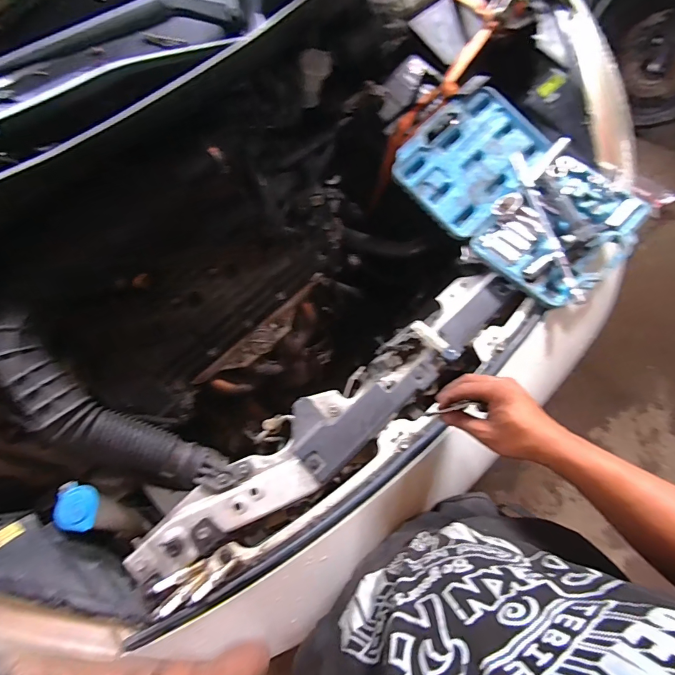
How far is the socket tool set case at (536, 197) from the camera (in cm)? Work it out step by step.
Endpoints: (426, 119), (611, 268)
True size ~ 40.7 cm
Size in the image = sqrt((611 - 426)**2 + (268 - 119)**2) = 238 px
Focal length ~ 400 px
Depth = focal length * true size / size in the image = 400 * 40.7 / 238 = 68.4 cm
